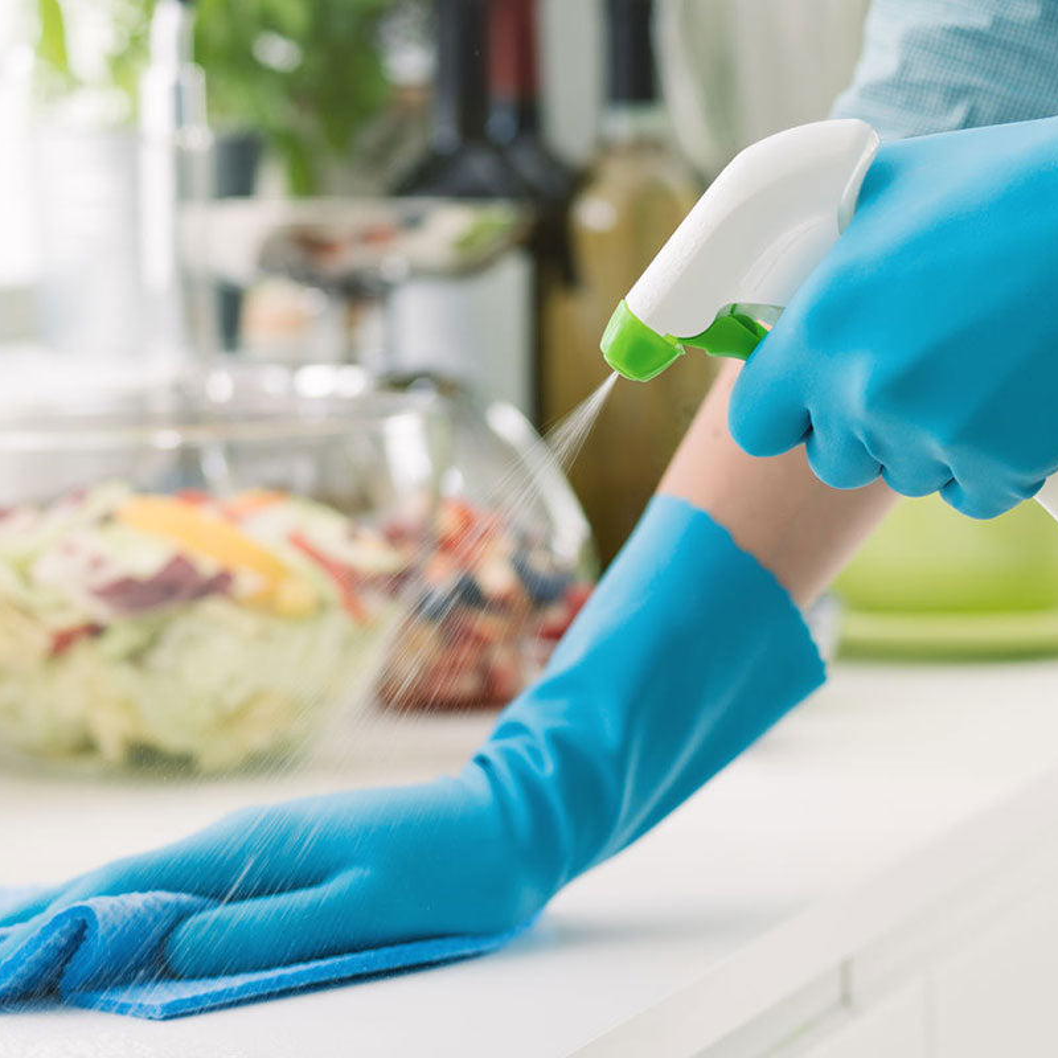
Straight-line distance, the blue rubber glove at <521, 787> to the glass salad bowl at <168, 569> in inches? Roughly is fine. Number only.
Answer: 8
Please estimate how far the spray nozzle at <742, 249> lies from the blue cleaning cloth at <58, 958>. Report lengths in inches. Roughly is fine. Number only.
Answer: 11
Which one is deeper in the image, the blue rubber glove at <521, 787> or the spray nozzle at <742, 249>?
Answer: blue rubber glove
